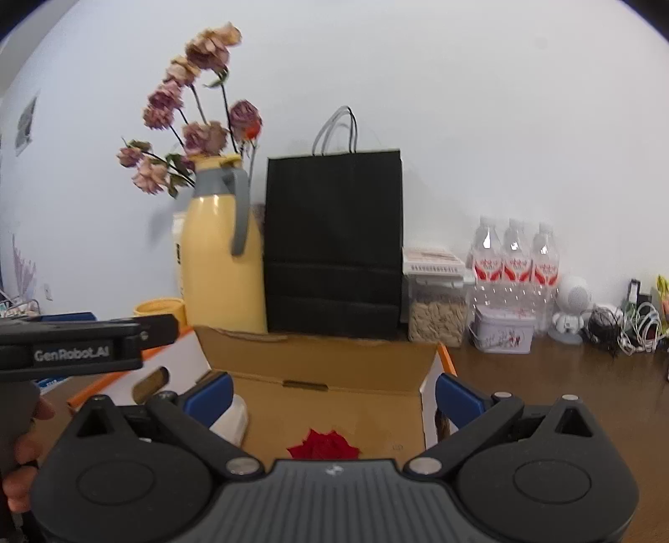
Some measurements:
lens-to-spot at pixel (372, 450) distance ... 27.4 centimeters.
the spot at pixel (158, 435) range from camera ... 7.6 centimeters.
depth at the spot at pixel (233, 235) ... 41.5 centimeters.
